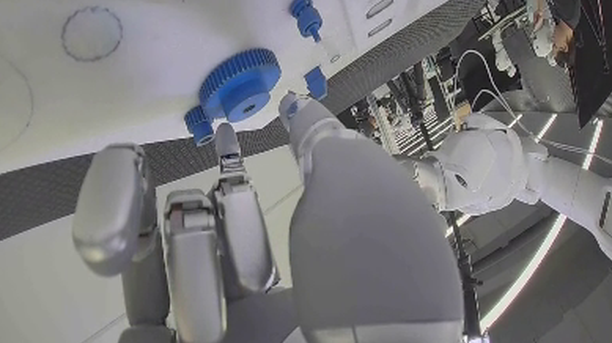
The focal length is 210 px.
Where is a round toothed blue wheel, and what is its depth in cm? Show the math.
Location: (239, 87)
Endpoints: (205, 110), (277, 62)
Apparent span = √((277 − 205)² + (110 − 62)²) = 87 px
True span ≈ 5.4 cm
Distance from the camera = focal length × true span ÷ apparent span = 210 × 5.4 ÷ 87 = 13.0 cm
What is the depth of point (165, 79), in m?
0.102
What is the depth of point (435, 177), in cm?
21.7
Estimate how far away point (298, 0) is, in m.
0.101
